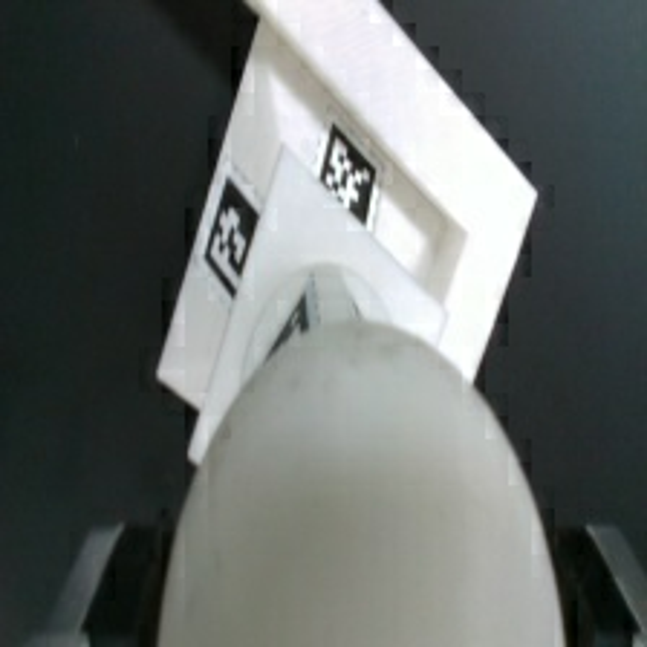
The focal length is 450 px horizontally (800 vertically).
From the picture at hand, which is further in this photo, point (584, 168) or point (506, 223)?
point (584, 168)

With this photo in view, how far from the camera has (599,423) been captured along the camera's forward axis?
0.729 feet

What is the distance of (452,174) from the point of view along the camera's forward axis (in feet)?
0.541

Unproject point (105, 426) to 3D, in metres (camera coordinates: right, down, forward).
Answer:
(-0.092, 0.025, 0.189)

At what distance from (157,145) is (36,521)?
103mm

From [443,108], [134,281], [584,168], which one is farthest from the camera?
[584,168]

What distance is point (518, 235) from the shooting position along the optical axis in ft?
0.565

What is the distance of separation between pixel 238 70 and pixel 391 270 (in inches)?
3.32

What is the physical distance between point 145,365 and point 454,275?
0.125 meters

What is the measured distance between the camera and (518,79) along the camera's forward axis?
0.193m

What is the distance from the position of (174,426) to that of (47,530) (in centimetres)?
5.8

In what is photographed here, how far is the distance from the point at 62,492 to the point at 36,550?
0.019m

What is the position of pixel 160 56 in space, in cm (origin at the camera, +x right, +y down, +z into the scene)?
(-6.3, -5.5, 17.2)

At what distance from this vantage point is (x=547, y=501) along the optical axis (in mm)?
224

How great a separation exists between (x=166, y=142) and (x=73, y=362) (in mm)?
63

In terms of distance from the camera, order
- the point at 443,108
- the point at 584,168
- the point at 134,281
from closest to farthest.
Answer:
the point at 443,108
the point at 134,281
the point at 584,168

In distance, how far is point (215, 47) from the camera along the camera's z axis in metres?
0.174

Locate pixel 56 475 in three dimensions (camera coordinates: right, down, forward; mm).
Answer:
(-112, 36, 189)

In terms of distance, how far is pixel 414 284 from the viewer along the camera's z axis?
0.430ft

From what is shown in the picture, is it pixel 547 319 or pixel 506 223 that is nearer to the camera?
pixel 506 223

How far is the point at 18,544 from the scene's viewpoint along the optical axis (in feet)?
0.626

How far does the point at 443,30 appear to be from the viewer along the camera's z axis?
0.186 meters

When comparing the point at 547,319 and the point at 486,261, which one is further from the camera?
the point at 547,319
